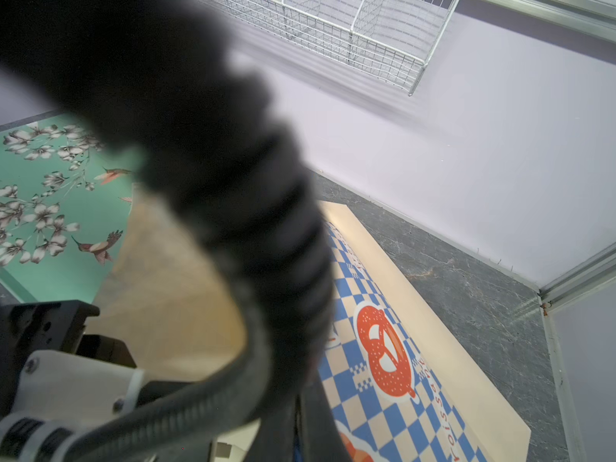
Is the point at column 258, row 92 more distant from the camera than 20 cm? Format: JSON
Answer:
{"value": false}
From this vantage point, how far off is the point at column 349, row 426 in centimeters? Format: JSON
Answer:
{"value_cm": 11}
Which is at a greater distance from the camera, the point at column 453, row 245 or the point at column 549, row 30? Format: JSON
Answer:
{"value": "point at column 453, row 245"}
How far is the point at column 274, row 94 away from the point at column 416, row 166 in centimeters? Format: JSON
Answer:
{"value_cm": 37}
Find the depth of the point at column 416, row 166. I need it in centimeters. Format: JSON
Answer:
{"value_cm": 57}
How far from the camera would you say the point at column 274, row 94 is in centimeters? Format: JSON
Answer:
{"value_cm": 61}
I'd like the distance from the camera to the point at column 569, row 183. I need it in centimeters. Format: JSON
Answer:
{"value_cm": 48}
